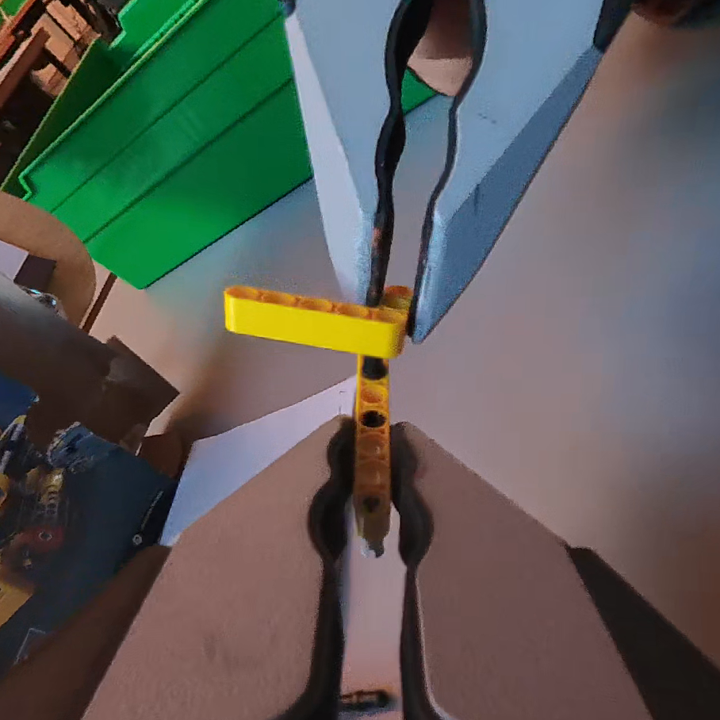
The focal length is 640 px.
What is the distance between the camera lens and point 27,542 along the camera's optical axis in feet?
0.776

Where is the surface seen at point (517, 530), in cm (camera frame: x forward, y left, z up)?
(9.5, -2.5, -2.7)

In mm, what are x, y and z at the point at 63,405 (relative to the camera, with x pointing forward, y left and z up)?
(278, 126, -23)

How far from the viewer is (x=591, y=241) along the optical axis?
0.747ft

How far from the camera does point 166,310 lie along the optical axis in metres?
0.437

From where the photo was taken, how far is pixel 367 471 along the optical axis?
0.124 meters

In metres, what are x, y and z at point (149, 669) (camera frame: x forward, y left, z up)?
(0.071, 0.025, -0.037)

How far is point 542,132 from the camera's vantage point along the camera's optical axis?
136 mm

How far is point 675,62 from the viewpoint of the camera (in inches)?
10.27

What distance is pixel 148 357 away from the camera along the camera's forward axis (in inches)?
16.25

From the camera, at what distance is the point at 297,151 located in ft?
1.302

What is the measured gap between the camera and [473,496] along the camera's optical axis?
104mm
